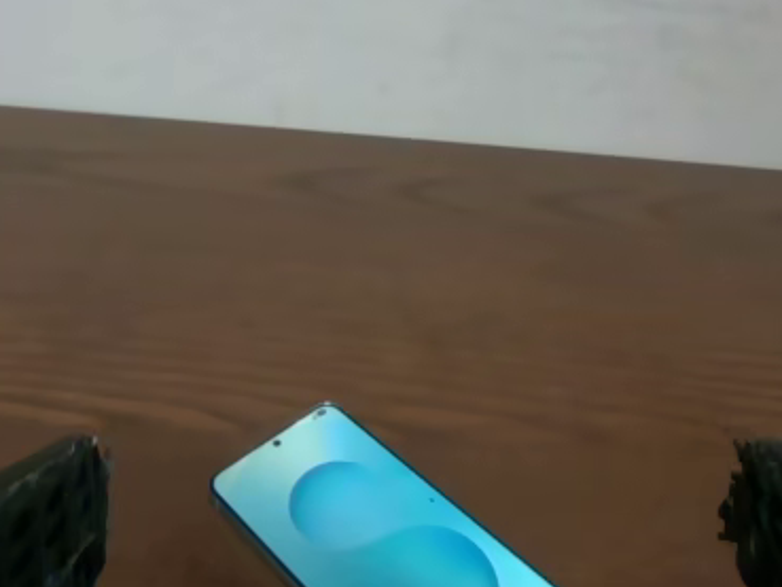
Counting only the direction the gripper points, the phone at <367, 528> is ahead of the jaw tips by 12cm.
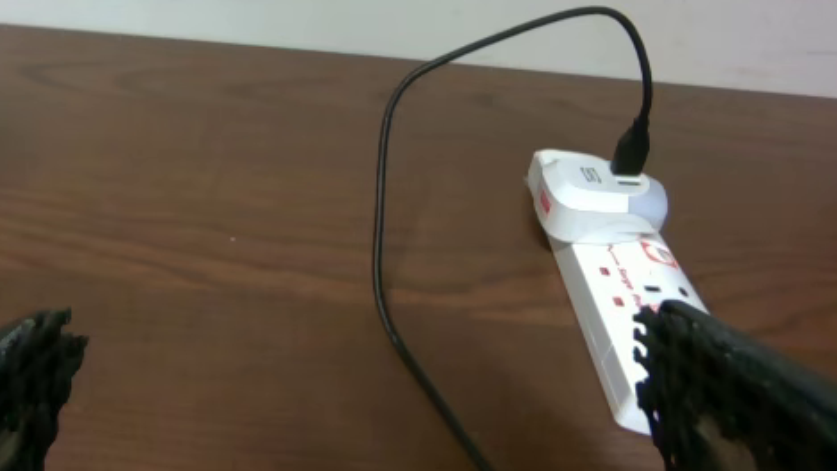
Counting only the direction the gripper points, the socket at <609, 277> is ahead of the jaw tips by 18cm.
